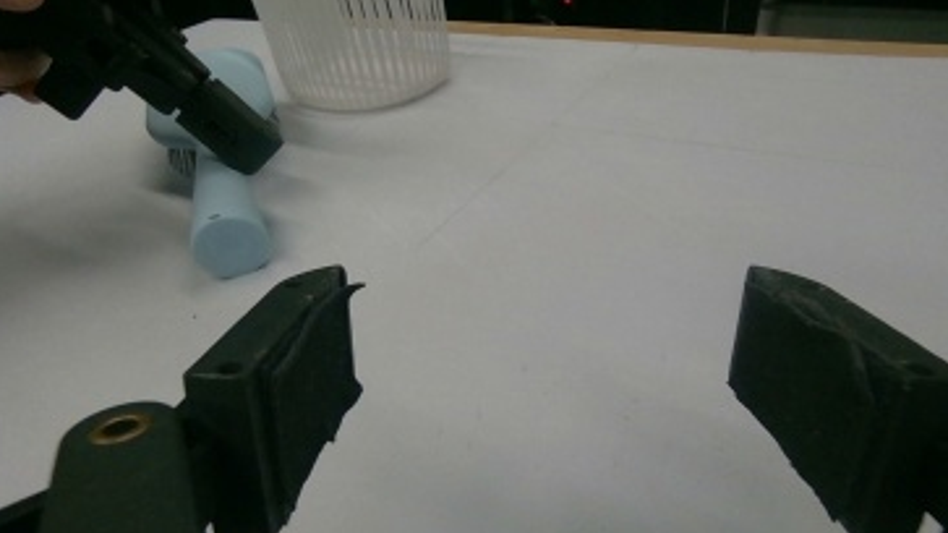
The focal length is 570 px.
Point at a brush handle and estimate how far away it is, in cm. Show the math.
Position in the image: (231, 241)
Edges: (194, 215), (259, 215)
Span in pixels = 259 - 194 = 65 px
Real span ≈ 2.6 cm
Distance = focal length · real span / span in pixels = 570 · 2.6 / 65 = 22.8 cm
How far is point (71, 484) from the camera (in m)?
0.056
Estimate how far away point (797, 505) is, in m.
0.141
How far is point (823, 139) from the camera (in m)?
0.282
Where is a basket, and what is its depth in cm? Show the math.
Position in the image: (353, 24)
Edges: (270, 41), (447, 41)
Span in pixels = 447 - 270 = 177 px
Real span ≈ 11.4 cm
Distance = focal length · real span / span in pixels = 570 · 11.4 / 177 = 36.7 cm
